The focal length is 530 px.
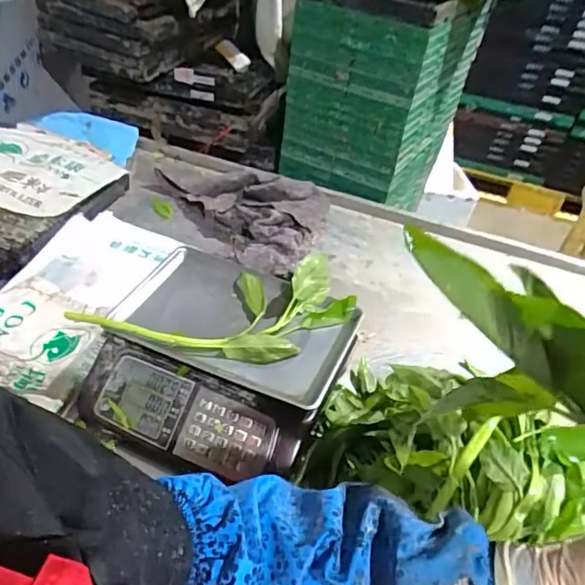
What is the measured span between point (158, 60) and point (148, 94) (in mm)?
162

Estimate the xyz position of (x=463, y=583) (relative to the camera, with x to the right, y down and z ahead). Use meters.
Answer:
(0.085, 0.147, 0.260)

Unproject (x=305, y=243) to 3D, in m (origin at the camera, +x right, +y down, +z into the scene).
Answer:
(0.020, -0.097, 1.193)

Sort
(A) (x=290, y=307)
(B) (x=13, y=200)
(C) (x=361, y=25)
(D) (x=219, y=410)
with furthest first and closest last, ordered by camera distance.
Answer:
1. (C) (x=361, y=25)
2. (B) (x=13, y=200)
3. (A) (x=290, y=307)
4. (D) (x=219, y=410)

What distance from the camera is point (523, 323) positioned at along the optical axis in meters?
0.29

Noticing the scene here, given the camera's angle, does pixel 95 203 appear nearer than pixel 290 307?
No

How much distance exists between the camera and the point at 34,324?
0.91 meters

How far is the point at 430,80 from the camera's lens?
183.4cm

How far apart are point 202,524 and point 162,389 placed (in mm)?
465

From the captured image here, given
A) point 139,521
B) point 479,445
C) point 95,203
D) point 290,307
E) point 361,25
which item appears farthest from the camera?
point 361,25

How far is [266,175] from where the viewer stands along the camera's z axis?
4.475 ft

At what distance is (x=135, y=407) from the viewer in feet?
2.43

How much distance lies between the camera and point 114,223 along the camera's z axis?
1204 millimetres

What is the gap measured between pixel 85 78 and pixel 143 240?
40.95 inches

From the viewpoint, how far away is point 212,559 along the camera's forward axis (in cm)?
28.9

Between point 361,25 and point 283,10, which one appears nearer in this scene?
point 361,25

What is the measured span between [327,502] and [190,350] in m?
0.48

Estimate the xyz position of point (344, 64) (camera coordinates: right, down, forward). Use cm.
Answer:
(14.1, -67.7, 178.5)

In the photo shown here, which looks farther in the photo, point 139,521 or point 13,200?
point 13,200

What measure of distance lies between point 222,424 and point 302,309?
240mm

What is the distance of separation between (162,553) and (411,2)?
1732mm

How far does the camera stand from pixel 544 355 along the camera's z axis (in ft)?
0.93

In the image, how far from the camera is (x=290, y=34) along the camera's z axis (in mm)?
1932
